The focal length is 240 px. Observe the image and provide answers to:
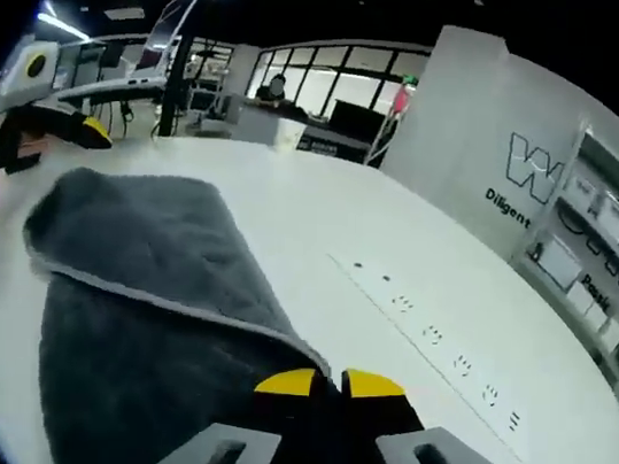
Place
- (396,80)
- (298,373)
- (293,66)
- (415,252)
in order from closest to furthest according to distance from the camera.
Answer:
1. (298,373)
2. (415,252)
3. (396,80)
4. (293,66)

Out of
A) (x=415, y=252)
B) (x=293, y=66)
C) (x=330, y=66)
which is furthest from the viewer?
(x=293, y=66)

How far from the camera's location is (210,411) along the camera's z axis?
0.08 m

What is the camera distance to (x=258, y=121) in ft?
7.19

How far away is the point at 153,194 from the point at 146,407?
0.21m

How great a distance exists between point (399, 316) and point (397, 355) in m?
0.04

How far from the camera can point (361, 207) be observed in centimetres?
41.7

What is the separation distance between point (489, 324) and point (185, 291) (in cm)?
33.3

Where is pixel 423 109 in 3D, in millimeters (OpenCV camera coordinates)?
(1161, -1327, 2137)

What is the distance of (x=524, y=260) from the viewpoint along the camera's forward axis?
1236mm

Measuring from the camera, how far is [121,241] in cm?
14.9

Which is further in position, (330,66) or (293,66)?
(293,66)

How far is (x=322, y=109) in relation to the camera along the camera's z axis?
13.494ft

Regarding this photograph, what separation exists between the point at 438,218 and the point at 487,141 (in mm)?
1982

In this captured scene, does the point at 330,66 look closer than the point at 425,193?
No

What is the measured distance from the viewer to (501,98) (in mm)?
1547

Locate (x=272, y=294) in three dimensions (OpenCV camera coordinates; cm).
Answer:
(-2.6, 4.4, 16.7)

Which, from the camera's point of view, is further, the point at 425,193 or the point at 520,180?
the point at 425,193

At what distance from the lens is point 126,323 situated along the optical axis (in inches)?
3.91

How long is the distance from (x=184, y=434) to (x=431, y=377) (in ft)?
0.55

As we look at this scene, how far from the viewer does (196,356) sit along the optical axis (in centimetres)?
10.3

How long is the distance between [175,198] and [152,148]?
0.24 metres

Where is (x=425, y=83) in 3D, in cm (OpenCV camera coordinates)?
(119.4, -164.0, 204.1)
